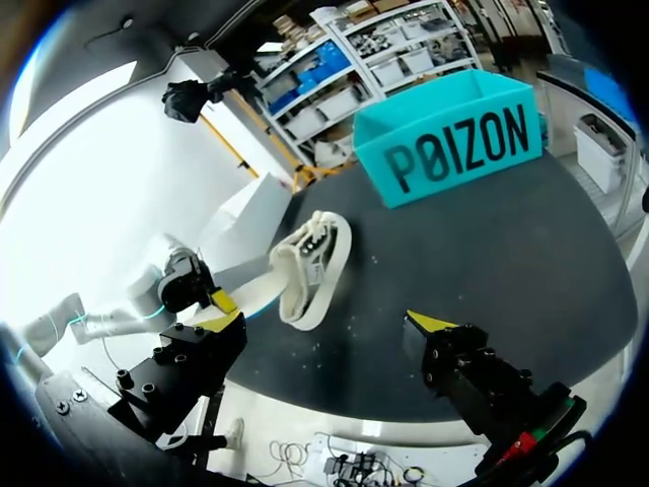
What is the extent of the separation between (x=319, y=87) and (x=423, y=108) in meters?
1.806

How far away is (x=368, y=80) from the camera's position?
5.362ft

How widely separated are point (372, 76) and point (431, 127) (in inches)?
76.09

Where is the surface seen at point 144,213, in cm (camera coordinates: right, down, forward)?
(-141.5, -21.1, 122.6)

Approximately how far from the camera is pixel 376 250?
1.292 feet

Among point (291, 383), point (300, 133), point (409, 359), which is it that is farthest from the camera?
point (300, 133)

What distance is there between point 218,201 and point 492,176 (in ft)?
6.676

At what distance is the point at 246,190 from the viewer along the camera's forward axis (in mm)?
850

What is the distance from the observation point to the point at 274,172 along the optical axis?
2415 millimetres

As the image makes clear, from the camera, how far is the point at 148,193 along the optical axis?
1.265 m

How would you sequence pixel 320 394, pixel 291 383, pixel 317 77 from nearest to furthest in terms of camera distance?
pixel 320 394 < pixel 291 383 < pixel 317 77

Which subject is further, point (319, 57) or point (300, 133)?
point (300, 133)

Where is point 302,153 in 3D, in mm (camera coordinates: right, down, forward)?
(-287, -1092, 2540)

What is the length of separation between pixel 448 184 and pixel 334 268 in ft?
0.926

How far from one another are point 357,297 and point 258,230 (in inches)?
16.28

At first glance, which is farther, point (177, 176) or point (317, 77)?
point (317, 77)

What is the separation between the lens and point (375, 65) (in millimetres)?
1514

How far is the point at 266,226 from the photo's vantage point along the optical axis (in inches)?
26.64

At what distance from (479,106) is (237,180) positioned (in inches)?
85.90

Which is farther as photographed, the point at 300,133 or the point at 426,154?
the point at 300,133

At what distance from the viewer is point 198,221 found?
1628 mm

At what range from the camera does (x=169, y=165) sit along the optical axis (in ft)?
4.710

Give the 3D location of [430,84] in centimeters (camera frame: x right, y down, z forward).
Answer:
(29.0, -43.1, 42.4)
